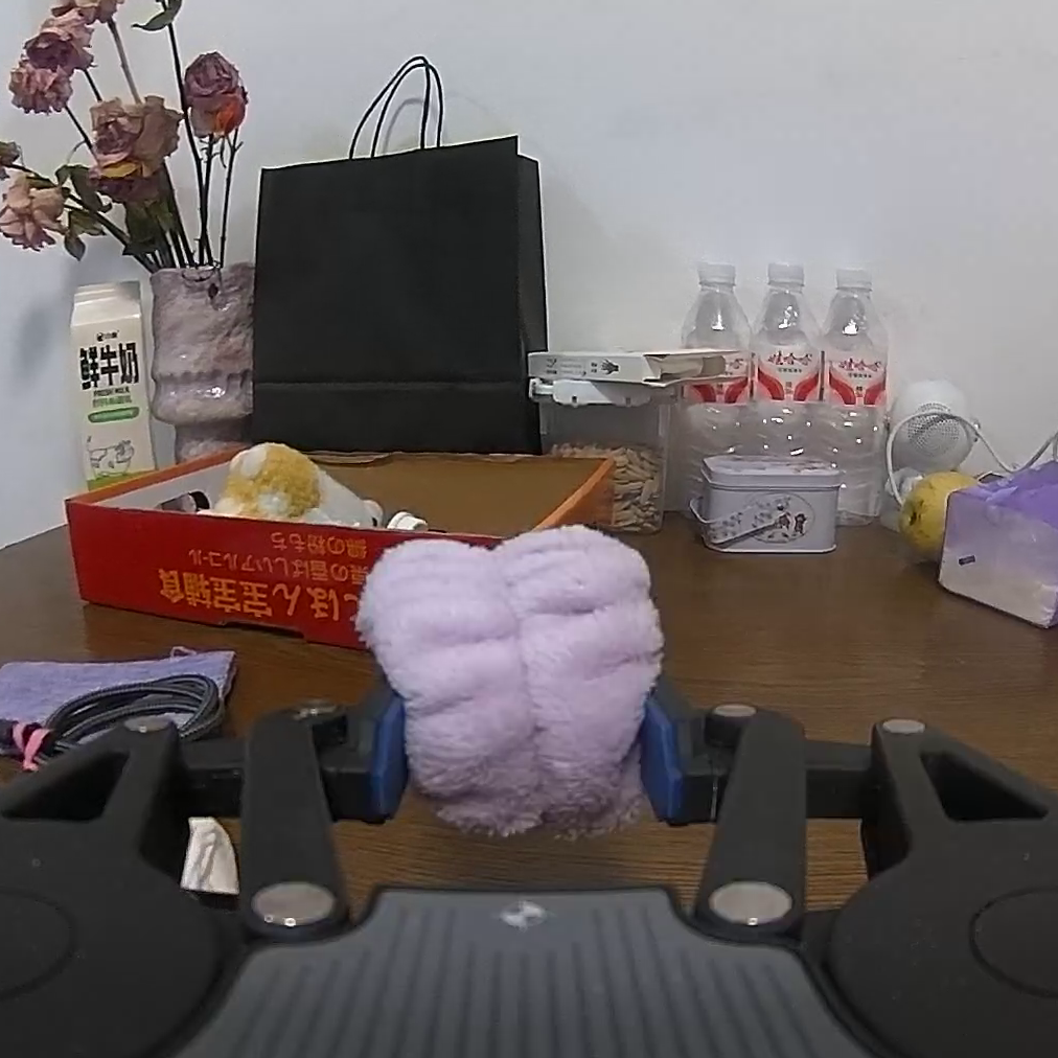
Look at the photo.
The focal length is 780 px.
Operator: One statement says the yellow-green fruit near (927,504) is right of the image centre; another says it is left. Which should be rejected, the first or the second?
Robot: the second
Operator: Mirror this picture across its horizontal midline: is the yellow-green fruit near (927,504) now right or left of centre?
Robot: right
